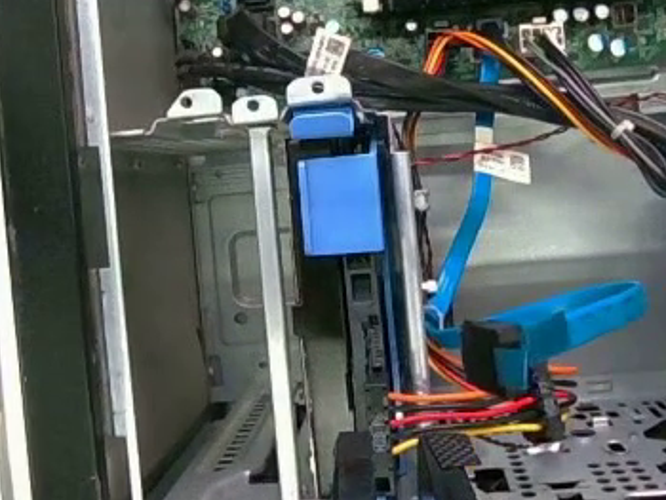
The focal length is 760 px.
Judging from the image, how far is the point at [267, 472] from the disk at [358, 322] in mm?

79 mm

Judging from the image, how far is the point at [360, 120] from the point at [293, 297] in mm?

53 mm

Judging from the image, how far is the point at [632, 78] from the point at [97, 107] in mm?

243 mm

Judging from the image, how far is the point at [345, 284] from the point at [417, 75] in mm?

96 mm

